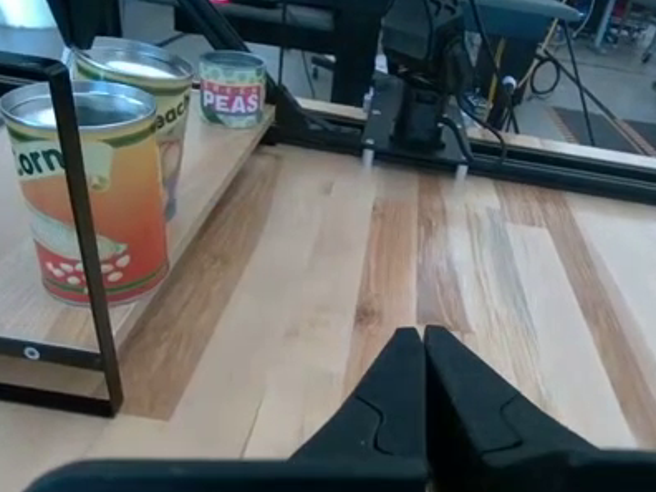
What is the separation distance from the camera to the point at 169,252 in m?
0.338

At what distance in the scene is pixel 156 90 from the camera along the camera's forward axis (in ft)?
1.025

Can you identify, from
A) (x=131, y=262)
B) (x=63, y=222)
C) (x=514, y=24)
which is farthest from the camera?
(x=514, y=24)

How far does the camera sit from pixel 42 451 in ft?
0.865

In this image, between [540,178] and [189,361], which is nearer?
[189,361]

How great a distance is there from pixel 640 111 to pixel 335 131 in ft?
14.261

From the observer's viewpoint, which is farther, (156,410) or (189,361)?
(189,361)

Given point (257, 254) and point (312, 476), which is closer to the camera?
point (312, 476)

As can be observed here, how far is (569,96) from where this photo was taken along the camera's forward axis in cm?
398.4

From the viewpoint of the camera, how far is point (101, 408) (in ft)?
0.930

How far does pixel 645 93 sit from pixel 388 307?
16.920 feet

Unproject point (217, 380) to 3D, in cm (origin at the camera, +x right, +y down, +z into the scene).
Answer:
(-6.4, 7.8, 31.4)

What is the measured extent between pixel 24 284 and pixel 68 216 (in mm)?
68

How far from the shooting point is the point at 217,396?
304mm

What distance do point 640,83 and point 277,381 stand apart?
5.564 meters

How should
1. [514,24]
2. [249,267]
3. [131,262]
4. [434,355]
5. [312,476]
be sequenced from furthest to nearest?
1. [514,24]
2. [249,267]
3. [131,262]
4. [434,355]
5. [312,476]

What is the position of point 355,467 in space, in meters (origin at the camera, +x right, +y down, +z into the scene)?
(0.002, 0.015, 0.035)

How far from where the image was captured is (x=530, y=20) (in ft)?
3.657

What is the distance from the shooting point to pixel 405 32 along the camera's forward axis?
1.780 feet

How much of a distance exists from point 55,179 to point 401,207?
0.342 meters

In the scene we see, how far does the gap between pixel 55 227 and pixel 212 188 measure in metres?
0.162

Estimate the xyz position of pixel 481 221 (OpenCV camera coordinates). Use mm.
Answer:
(151, -24, 522)

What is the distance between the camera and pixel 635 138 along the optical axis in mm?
3486
